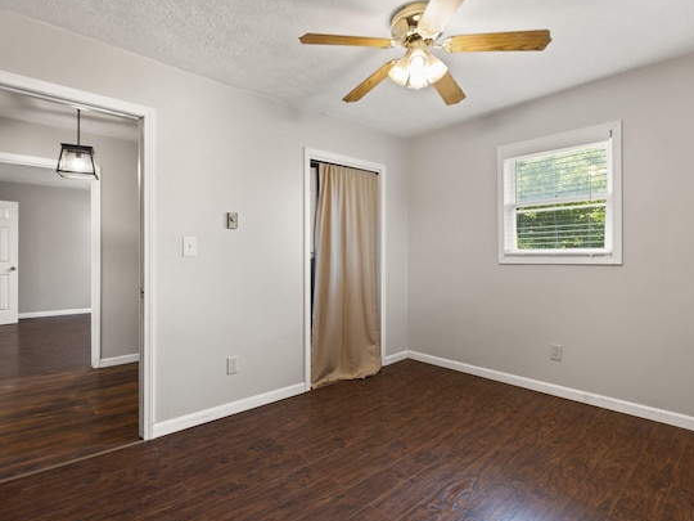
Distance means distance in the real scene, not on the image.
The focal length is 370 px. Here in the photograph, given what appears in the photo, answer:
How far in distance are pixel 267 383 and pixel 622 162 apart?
323cm

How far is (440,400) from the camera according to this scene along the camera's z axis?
3.01 metres

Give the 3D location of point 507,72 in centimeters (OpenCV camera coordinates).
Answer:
(116, -135, 262)

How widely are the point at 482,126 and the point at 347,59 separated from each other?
65.5 inches

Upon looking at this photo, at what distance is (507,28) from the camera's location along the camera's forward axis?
211 centimetres

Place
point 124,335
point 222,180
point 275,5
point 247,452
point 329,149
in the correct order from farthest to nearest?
point 124,335 > point 329,149 > point 222,180 > point 247,452 > point 275,5

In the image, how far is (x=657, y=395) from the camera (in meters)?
2.57

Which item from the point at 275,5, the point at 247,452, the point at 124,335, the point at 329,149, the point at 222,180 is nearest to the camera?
the point at 275,5

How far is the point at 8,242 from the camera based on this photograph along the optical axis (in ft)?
20.7

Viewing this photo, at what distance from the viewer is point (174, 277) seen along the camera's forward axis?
255cm

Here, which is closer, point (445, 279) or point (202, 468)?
point (202, 468)

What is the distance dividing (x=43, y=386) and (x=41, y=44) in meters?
2.92

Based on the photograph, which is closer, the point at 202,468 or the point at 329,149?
the point at 202,468

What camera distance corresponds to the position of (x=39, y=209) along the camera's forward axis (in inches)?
271

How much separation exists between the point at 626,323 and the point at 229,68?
343 cm

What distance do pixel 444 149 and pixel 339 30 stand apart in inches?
79.2

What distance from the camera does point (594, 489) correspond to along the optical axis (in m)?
1.86

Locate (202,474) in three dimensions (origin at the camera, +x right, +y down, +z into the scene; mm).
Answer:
(-798, 1178, 2034)

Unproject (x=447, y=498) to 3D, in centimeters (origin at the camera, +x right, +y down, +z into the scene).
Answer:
(50, 117, 181)

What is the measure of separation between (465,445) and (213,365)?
1.83 metres

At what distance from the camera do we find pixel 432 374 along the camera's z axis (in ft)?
11.9

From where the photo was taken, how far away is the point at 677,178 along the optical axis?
2.47m

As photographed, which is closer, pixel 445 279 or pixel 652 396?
pixel 652 396
